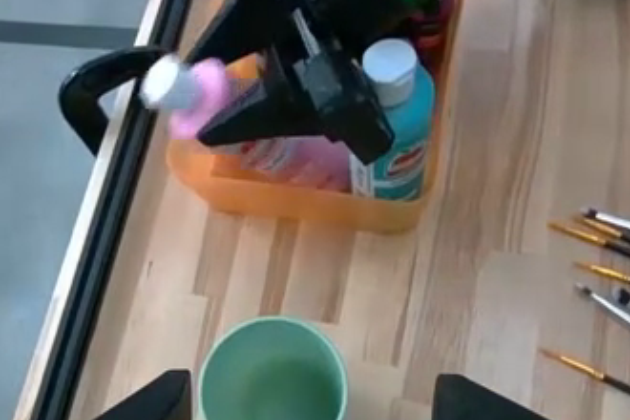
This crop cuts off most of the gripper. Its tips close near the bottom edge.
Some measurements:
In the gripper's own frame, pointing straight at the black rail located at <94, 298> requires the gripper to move down.
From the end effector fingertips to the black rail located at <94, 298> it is 0.39 metres.
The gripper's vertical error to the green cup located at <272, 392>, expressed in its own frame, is 0.15 metres down.
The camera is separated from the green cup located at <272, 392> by 0.43 metres.
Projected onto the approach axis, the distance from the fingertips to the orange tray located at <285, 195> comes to 0.34 metres.
